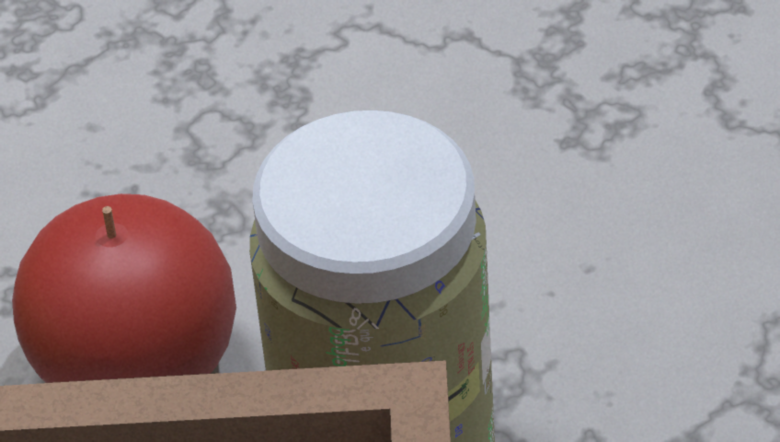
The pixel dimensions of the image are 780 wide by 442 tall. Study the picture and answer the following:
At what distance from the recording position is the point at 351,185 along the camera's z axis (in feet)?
2.293

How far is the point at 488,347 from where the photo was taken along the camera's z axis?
737 millimetres

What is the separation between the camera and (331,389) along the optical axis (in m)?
0.646

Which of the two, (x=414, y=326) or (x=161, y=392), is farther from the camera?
(x=414, y=326)

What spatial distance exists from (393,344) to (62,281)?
0.364 feet

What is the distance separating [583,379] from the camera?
798mm

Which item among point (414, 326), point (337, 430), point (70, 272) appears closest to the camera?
point (337, 430)

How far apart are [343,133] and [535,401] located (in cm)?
12.2

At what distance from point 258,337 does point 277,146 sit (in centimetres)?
11.8

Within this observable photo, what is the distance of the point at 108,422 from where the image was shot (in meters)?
0.643

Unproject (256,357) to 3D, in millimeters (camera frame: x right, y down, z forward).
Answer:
(-38, 39, 810)

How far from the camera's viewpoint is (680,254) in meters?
0.828

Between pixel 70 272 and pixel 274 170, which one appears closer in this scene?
pixel 274 170

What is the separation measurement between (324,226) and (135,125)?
0.651ft

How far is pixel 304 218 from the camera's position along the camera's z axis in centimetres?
69.2

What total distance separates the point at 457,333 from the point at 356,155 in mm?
52

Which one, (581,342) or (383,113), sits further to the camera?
(581,342)

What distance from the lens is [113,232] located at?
765mm

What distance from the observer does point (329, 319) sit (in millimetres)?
695

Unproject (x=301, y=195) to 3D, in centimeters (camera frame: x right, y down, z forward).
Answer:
(-2.2, -0.6, 69.8)

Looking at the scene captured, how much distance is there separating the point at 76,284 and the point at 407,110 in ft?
0.501

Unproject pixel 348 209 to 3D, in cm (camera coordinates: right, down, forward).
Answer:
(-1.0, -0.3, 69.4)

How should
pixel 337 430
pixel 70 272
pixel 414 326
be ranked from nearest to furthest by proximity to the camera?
pixel 337 430, pixel 414 326, pixel 70 272
